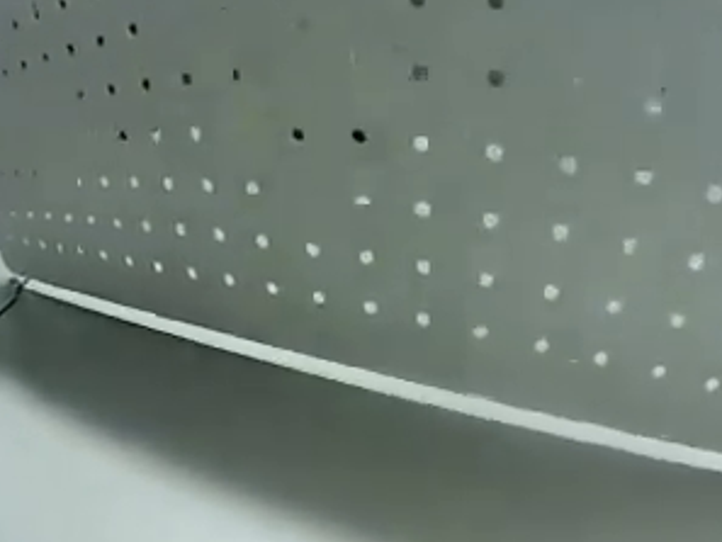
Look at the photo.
Say which is more distant from the camera: pixel (88, 71) or pixel (655, 360).
A: pixel (88, 71)
B: pixel (655, 360)
A
Say which is more distant from the camera: pixel (234, 433) or pixel (557, 71).
A: pixel (557, 71)
B: pixel (234, 433)
B
Say which is more distant from the camera: pixel (249, 441) or pixel (543, 74).
A: pixel (543, 74)
B: pixel (249, 441)
B
How far away from the viewer does pixel (42, 346) sit?
A: 5.1 cm
B: 16.7 cm
C: 30.3 cm
D: 9.2 cm
C
What's the length of the vector from pixel (249, 441) to pixel (42, 346)?
A: 8.9 cm
B: 18.5 cm
B
distance from pixel (655, 360) to pixel (234, 433)?
A: 31.7 cm
B: 19.3 cm
B
